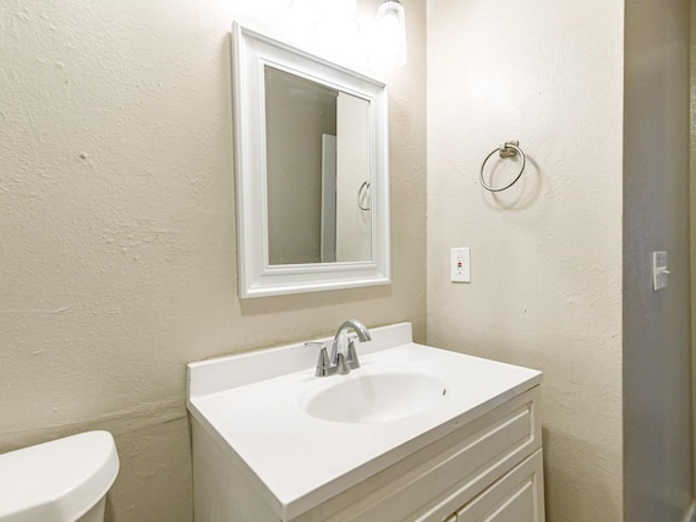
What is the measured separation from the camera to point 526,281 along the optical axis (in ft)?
3.48

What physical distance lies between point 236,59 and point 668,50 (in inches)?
55.7

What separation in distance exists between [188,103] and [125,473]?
2.69ft

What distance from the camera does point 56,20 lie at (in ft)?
2.18

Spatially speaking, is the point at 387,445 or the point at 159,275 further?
the point at 159,275

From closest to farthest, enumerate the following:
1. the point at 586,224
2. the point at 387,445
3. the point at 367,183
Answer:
the point at 387,445 → the point at 586,224 → the point at 367,183

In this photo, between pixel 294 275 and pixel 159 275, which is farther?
pixel 294 275

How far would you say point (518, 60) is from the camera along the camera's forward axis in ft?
3.49

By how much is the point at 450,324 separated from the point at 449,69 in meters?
0.91

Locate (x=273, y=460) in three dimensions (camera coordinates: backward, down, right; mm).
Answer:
(-548, 310, -116)

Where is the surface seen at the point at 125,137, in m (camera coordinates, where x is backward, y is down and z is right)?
(-0.73, -0.26, -0.46)

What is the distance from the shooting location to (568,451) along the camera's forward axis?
98cm

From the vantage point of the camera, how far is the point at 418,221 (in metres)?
1.30

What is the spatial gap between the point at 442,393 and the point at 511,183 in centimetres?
65

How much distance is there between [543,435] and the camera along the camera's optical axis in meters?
1.03

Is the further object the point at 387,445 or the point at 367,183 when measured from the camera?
the point at 367,183

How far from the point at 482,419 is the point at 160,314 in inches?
28.9

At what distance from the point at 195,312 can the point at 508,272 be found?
0.91 metres

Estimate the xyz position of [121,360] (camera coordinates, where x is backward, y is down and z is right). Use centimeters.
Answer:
(-73, 21, -47)

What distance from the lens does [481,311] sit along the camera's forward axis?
3.84 feet

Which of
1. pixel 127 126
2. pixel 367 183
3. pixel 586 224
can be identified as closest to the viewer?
pixel 127 126

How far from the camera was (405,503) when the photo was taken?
598 millimetres

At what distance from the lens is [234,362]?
855 millimetres
